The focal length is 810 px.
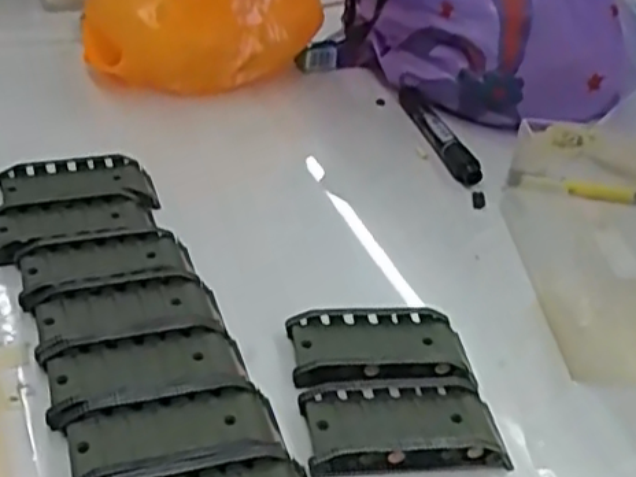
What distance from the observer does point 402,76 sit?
0.697 m

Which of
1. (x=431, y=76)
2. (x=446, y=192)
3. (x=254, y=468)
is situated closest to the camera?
(x=254, y=468)

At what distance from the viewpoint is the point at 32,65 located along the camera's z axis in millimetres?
754

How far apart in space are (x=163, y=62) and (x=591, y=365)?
403 millimetres

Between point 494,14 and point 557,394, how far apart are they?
0.315 meters

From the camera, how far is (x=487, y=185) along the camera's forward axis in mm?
603

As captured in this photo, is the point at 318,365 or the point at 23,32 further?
the point at 23,32

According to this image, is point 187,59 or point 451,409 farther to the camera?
point 187,59

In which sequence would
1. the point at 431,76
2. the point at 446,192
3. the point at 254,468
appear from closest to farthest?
the point at 254,468
the point at 446,192
the point at 431,76

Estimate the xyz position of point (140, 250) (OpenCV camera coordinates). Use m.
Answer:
(-0.105, 0.007, 0.475)

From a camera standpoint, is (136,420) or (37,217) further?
(37,217)

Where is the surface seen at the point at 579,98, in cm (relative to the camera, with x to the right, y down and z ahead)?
(21.5, -11.6, 66.5)

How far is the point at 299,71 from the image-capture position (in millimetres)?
735

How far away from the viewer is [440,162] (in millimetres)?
617

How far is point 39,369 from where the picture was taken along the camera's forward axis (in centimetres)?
40.1

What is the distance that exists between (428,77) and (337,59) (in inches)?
3.84

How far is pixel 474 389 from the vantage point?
0.417 meters

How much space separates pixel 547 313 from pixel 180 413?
0.753 feet

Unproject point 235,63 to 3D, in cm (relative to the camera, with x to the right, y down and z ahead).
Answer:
(-6.8, -14.3, 65.6)

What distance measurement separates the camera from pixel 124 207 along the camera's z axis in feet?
1.650

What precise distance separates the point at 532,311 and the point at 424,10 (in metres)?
0.284

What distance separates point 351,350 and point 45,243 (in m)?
0.187

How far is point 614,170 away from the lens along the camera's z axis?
2.020ft
